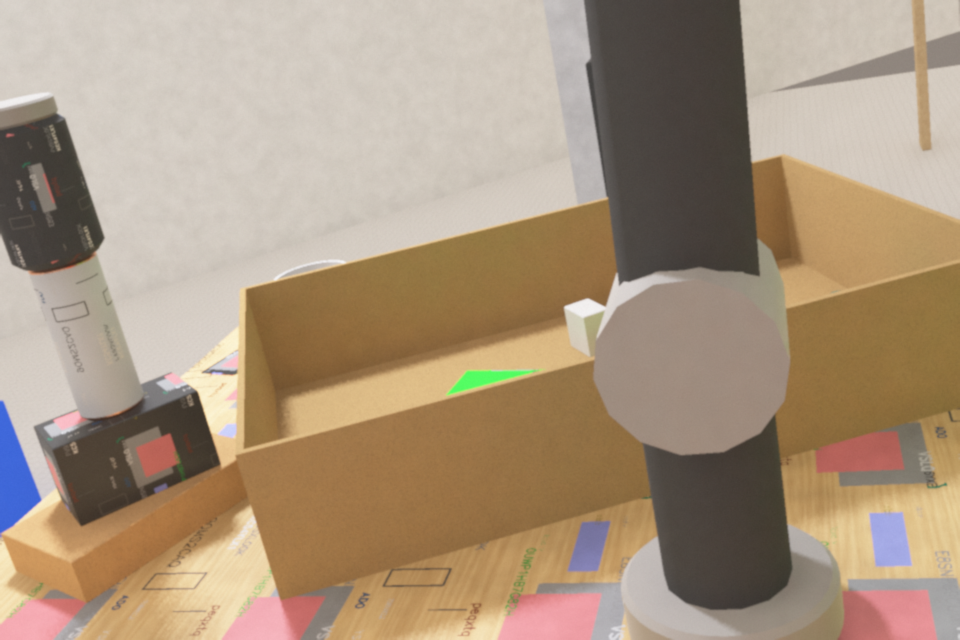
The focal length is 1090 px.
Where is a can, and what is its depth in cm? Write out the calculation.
Position in the image: (88, 338)
Opposite edges: (63, 265), (114, 417)
Apparent size = sqrt((114 - 63)^2 + (417 - 265)^2) = 160 px
Physical size: about 13.0 cm
Distance = focal length * physical size / apparent size = 1090 * 13.0 / 160 = 88.6 cm
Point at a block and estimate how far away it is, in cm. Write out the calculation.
Position in the image: (584, 324)
Opposite edges: (575, 347), (587, 299)
Apparent size = sqrt((587 - 575)^2 + (347 - 299)^2) = 49 px
Physical size: about 4.9 cm
Distance = focal length * physical size / apparent size = 1090 * 4.9 / 49 = 109.0 cm
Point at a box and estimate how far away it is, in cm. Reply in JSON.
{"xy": [121, 532], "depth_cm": 85.4}
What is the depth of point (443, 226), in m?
4.186
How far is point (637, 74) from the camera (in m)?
0.521
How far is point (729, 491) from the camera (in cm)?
59.6
